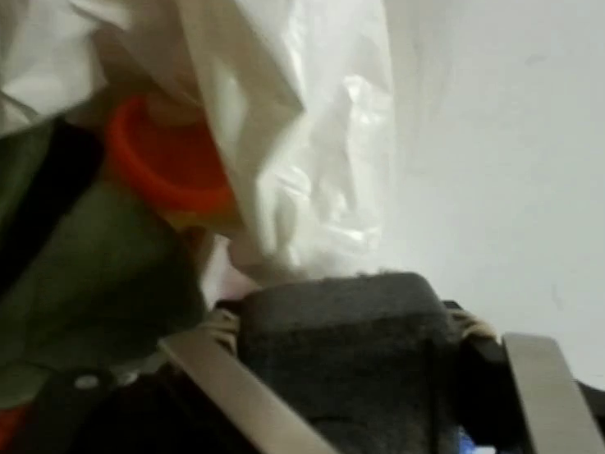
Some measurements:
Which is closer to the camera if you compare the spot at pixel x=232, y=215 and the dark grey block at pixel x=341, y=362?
The dark grey block at pixel x=341, y=362
